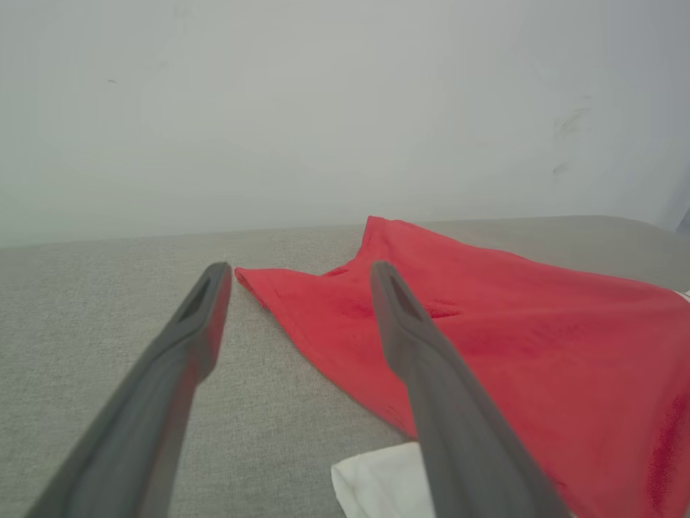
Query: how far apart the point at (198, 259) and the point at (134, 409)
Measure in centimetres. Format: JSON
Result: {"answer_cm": 32.8}
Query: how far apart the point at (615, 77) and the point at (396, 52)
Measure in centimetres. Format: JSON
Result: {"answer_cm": 48.0}
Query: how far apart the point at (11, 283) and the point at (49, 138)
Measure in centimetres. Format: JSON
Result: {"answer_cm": 29.6}
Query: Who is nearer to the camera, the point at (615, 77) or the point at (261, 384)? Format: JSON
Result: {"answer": "point at (261, 384)"}
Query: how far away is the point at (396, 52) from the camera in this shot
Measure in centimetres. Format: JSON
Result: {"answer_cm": 56.2}
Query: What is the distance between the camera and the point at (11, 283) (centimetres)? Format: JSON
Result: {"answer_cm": 29.8}
